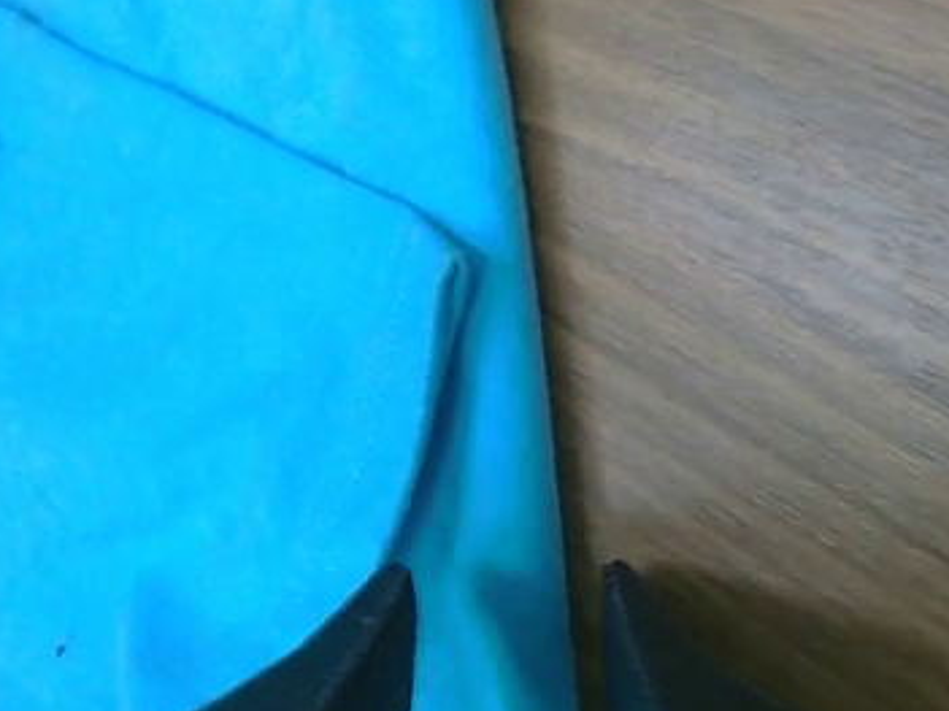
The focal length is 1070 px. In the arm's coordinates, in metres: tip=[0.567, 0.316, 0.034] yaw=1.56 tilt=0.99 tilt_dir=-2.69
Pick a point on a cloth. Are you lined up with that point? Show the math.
Cloth: at (147, 155)
Going straight down, the gripper lands at: (522, 582)
Gap right in the picture ≈ -0.081 m
Gap up in the picture ≈ 0.072 m
Picture right, in the arm's axes = (cos(yaw), sin(yaw)) = (cos(1.56), sin(1.56)) = (0.011, 1.000)
Picture up, in the arm's axes = (-sin(yaw), cos(yaw)) = (-1.000, 0.011)
Move = gap right × picture right + gap up × picture up = -0.081 × (0.011, 1.000) + 0.072 × (-1.000, 0.011) = (-0.073, -0.080) m
New position = tip + move = (0.567, 0.316) + (-0.073, -0.080) = (0.494, 0.236) m
Distance to move = √((-0.073)² + (-0.080)²) = 0.108 m
Lined up (within 0.02 m)? 0.108 ≥ 0.02, so no
